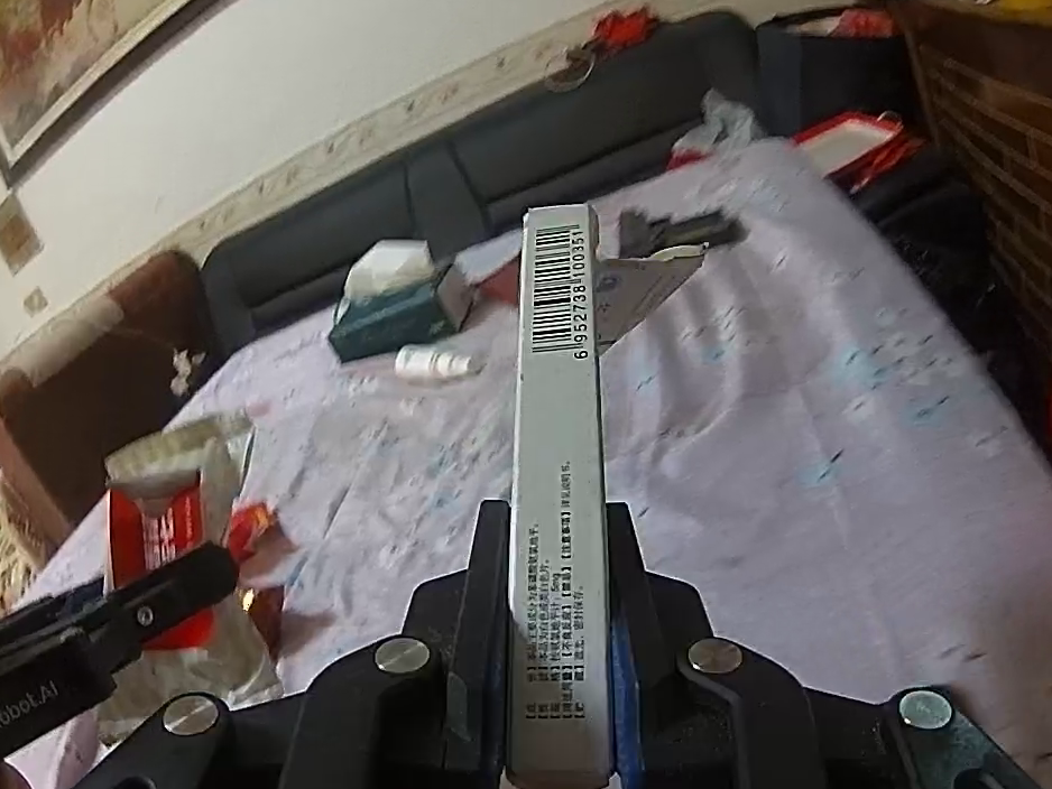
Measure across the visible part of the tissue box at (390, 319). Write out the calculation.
Real span ≈ 16.0 cm
Opposite edges: (330, 341), (471, 292)
Span in the image = sqrt((471 - 330)^2 + (341 - 292)^2) = 149 px
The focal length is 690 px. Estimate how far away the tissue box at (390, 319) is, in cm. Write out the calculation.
Depth = focal length * real span / span in the image = 690 * 16.0 / 149 = 74.1 cm
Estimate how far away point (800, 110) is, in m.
1.294
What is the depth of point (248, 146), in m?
2.021
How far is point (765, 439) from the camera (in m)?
0.351
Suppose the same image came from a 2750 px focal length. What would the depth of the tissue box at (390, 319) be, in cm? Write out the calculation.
Depth = focal length * real span / span in the image = 2750 * 16.0 / 149 = 295.3 cm
